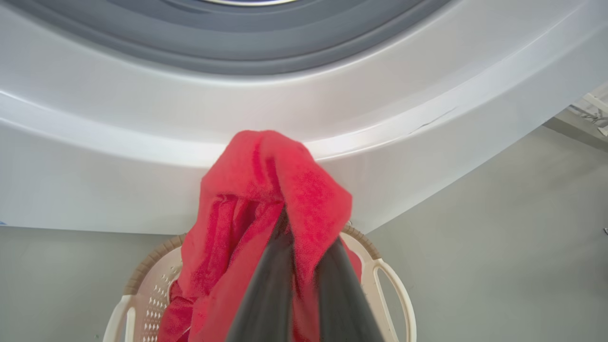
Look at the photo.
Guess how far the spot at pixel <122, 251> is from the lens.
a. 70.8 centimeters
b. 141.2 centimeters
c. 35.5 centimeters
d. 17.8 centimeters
c
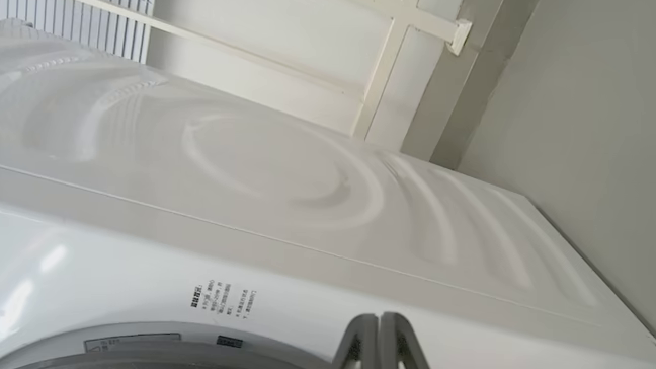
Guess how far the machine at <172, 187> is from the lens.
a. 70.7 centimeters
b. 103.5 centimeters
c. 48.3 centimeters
c
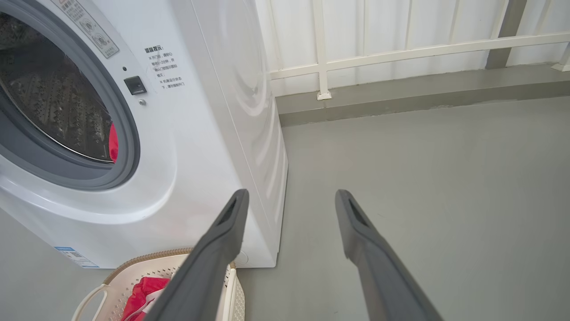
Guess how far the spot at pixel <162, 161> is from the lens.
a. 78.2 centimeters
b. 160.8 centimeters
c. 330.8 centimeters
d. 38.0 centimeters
d
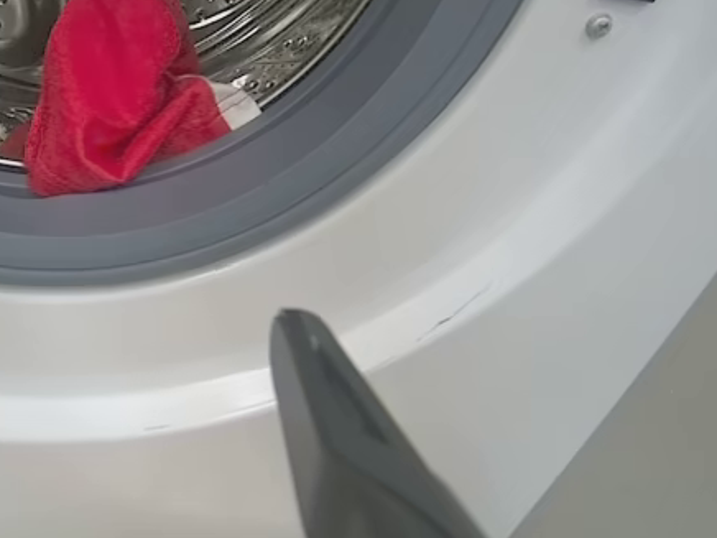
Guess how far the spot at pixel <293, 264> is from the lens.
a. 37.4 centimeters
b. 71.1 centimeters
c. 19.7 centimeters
a
